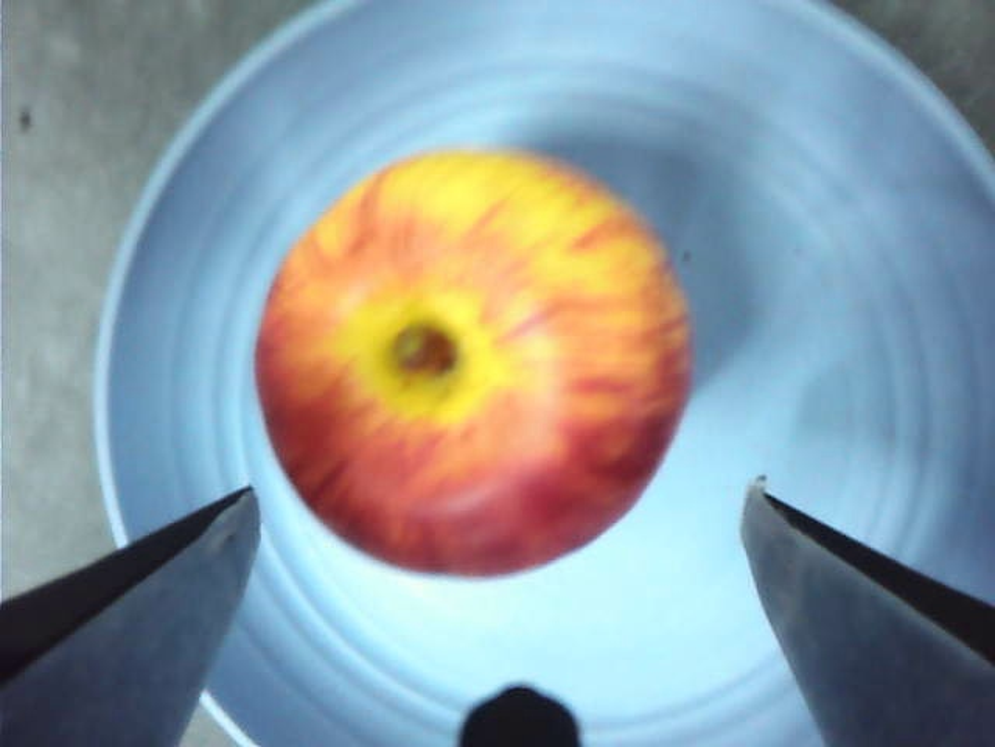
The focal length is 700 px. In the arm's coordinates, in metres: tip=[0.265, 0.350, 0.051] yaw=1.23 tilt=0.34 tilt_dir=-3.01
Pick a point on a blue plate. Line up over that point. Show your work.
Blue plate: at (816, 193)
Spot straight below the gripper: (509, 506)
Error right in the image ≈ 0.059 m
Error up in the image ≈ 0.062 m
Image right, in the arm's axes = (cos(yaw), sin(yaw)) = (cos(1.23), sin(1.23)) = (0.334, 0.942)
Image up, in the arm's axes = (-sin(yaw), cos(yaw)) = (-0.942, 0.334)
Move = error right × image right + error up × image up = 0.059 × (0.334, 0.942) + 0.062 × (-0.942, 0.334) = (-0.039, 0.076) m
Goal = tip + move = (0.265, 0.350) + (-0.039, 0.076) = (0.226, 0.426) m
Length of the move = √((-0.039)² + 0.076²) = 0.085 m
Already lined up (within 0.02 m)? 0.085 ≥ 0.02, so no
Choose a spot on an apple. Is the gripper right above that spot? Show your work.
Apple: at (474, 343)
Spot straight below the gripper: (509, 506)
Error right in the image ≈ 0.001 m
Error up in the image ≈ 0.032 m
Image right, in the arm's axes = (cos(yaw), sin(yaw)) = (cos(1.23), sin(1.23)) = (0.334, 0.942)
Image up, in the arm's axes = (-sin(yaw), cos(yaw)) = (-0.942, 0.334)
Move = error right × image right + error up × image up = 0.001 × (0.334, 0.942) + 0.032 × (-0.942, 0.334) = (-0.030, 0.012) m
Goal = tip + move = (0.265, 0.350) + (-0.030, 0.012) = (0.235, 0.362) m
Length of the move = √((-0.030)² + 0.012²) = 0.032 m
Lined up (within 0.02 m)? 0.032 ≥ 0.02, so no
